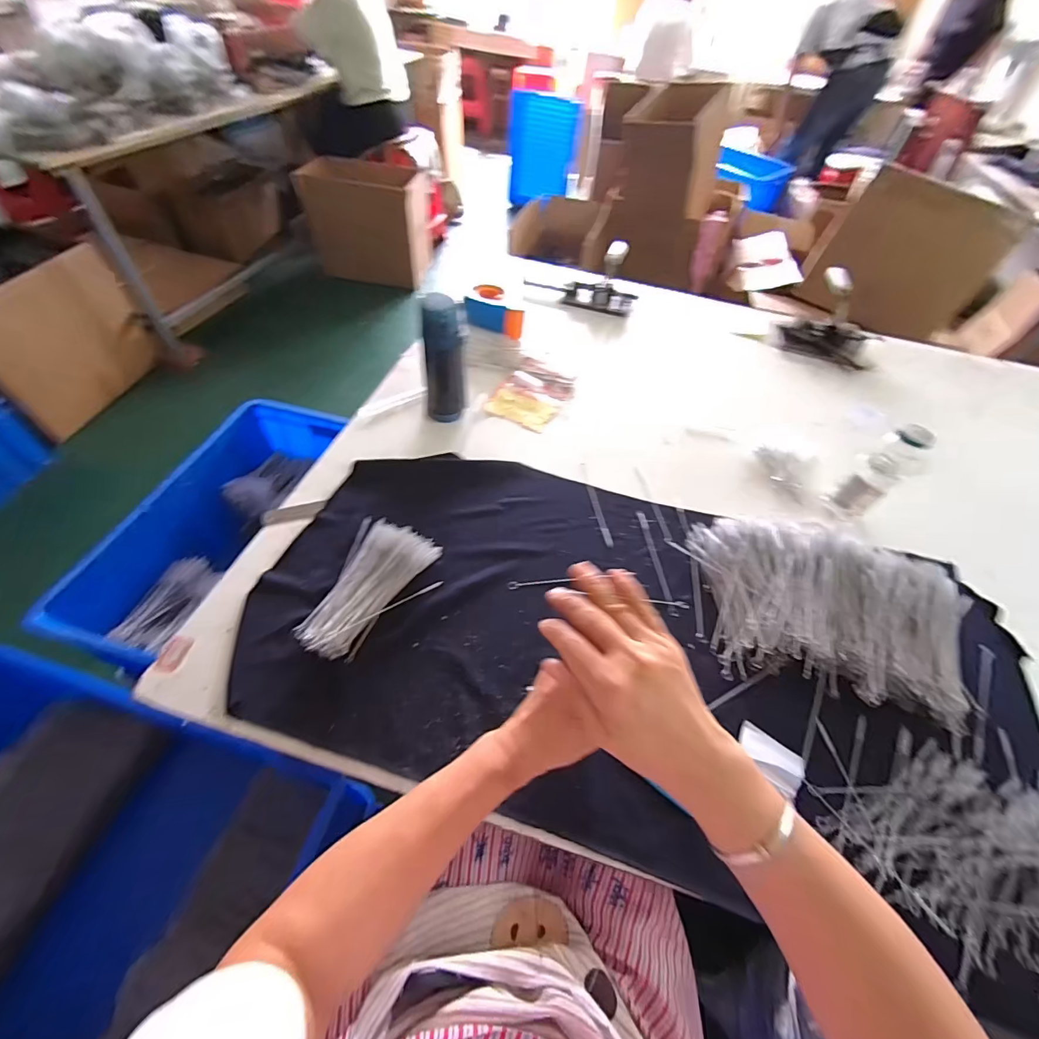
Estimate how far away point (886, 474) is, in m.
0.658
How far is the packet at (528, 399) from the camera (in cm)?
85.3
